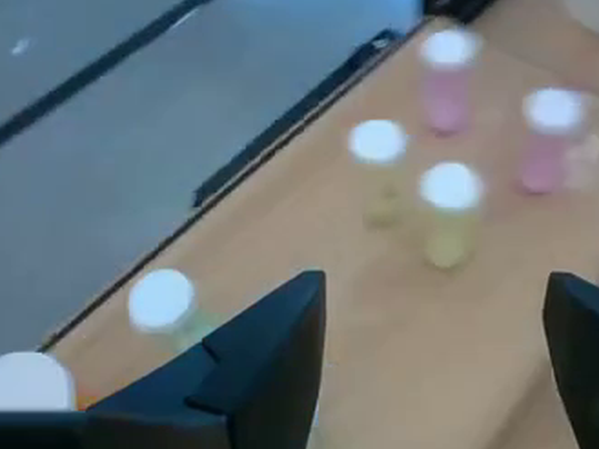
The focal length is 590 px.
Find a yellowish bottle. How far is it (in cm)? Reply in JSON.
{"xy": [452, 182], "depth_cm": 26.9}
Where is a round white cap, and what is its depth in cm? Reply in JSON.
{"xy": [161, 300], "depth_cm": 24.1}
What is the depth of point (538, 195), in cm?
33.7
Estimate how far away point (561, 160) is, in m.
0.316
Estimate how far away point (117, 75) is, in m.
1.734
